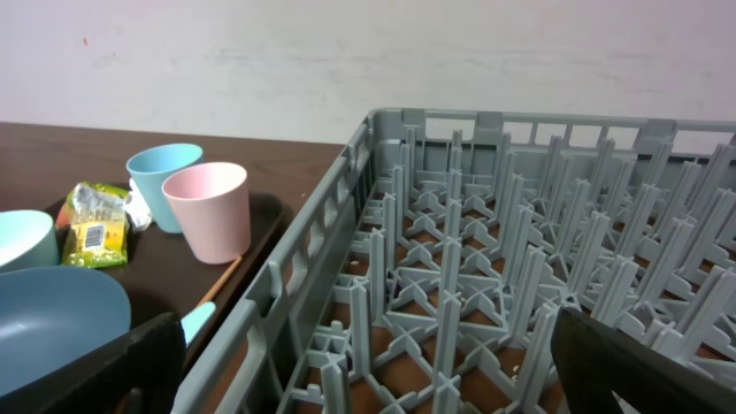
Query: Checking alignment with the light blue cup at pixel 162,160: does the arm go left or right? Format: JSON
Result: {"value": "left"}
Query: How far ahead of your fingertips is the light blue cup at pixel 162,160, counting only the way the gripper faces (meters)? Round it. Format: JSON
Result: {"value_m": 0.33}
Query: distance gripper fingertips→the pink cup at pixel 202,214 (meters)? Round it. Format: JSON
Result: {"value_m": 0.28}
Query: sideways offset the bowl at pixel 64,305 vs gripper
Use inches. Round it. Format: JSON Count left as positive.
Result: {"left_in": 10}
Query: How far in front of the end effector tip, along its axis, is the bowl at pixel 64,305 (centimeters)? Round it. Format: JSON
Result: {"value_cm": 16}
